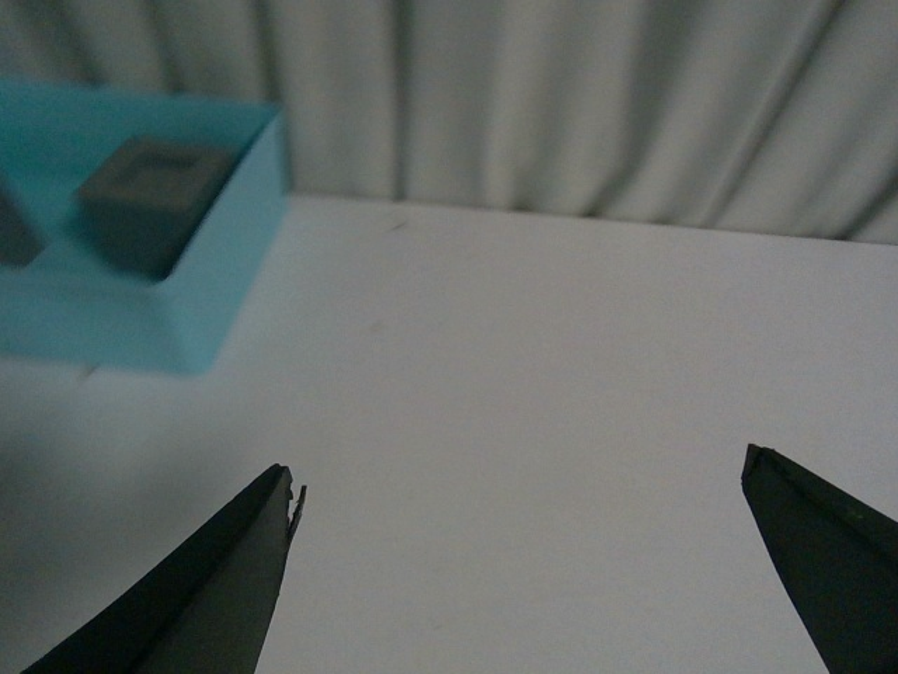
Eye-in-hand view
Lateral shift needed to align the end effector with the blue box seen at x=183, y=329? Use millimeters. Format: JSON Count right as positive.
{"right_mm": -186}
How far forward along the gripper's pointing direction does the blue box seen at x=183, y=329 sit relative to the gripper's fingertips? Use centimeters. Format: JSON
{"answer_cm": 24.9}
